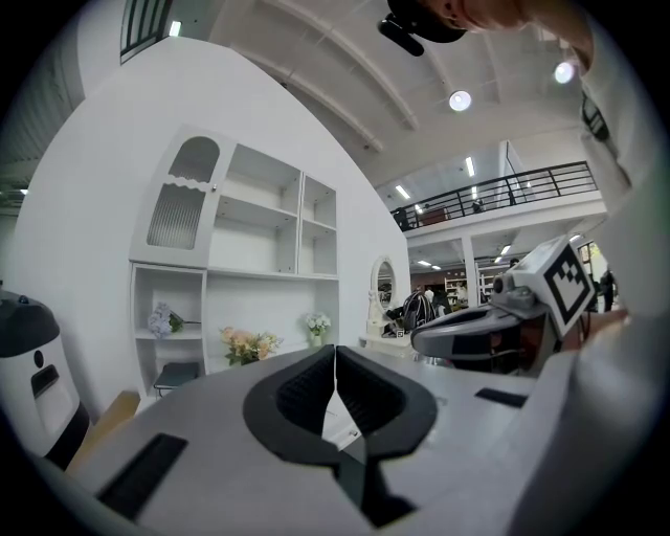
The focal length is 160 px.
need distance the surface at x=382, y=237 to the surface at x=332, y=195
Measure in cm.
108.8 cm
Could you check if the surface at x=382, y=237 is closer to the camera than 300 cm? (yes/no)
yes
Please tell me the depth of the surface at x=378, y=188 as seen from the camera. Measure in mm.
4898 mm
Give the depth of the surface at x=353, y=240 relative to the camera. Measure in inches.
59.8 in
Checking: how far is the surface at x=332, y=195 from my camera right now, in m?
1.076 m
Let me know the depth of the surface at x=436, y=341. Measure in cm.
13.0 cm
